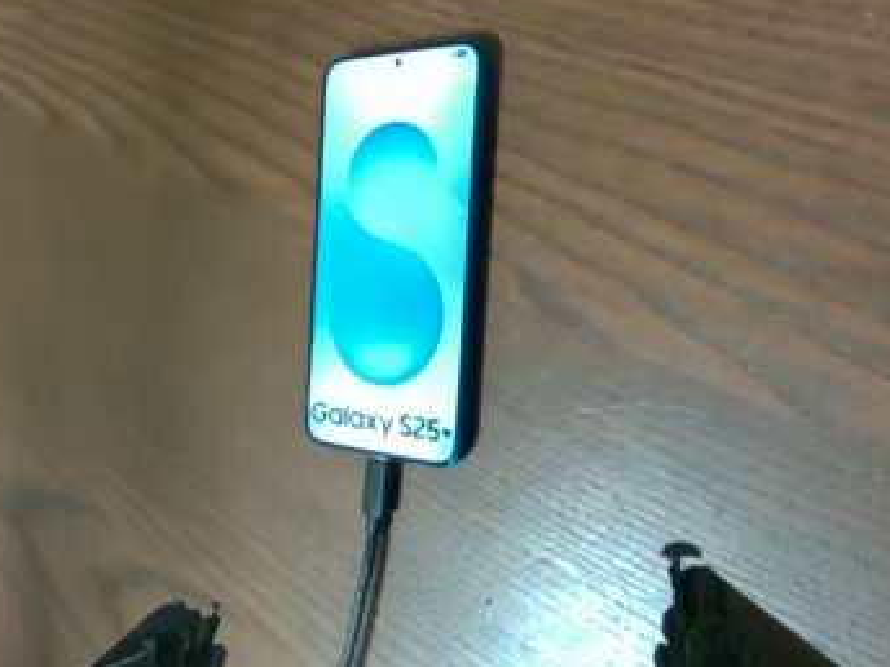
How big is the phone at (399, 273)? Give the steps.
Actual size: about 15.8 cm
Edge pixels: (390, 456), (412, 45)
Size in the image = sqrt((412 - 390)^2 + (456 - 45)^2) = 412 px
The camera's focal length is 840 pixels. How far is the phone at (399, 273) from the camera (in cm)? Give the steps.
Depth = focal length * actual size / size in the image = 840 * 15.8 / 412 = 32.2 cm
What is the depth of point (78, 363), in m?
0.447
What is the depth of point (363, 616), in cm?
34.6
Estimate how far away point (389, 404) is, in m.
0.328
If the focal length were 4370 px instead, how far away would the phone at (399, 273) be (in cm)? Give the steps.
Depth = focal length * actual size / size in the image = 4370 * 15.8 / 412 = 167.6 cm
